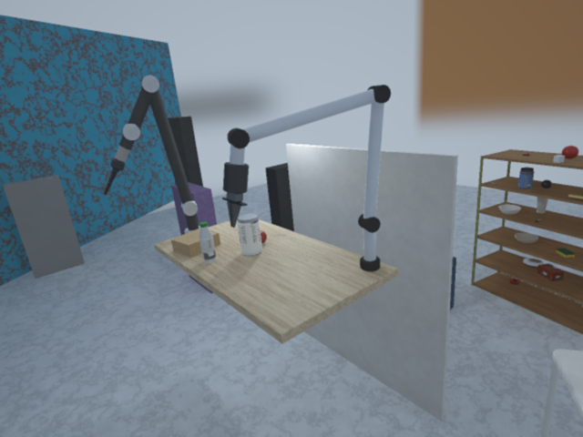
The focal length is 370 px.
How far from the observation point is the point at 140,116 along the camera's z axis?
150.7 centimetres

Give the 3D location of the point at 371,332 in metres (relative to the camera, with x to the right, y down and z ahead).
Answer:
(0.421, 0.604, 1.939)

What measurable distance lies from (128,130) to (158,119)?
0.425 feet

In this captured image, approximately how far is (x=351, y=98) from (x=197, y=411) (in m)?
1.725

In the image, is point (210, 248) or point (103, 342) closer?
point (210, 248)

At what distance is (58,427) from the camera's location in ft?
6.206

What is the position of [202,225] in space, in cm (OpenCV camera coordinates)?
(-33.7, 2.6, 139.3)

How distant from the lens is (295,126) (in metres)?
1.038

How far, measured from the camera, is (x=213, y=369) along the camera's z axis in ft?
7.218

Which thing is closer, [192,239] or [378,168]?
[378,168]

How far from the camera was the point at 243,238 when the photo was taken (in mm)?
1438

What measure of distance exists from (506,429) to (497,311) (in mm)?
983

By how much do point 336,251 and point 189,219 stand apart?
71.6 cm

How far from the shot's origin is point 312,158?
192.8 cm

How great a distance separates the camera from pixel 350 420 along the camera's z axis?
1.774 metres

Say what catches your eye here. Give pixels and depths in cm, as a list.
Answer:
- bottle (207,244): 140.8 cm
- jar (250,234): 142.9 cm

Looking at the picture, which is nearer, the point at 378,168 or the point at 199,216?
the point at 378,168

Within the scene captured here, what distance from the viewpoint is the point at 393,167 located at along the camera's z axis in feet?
5.066
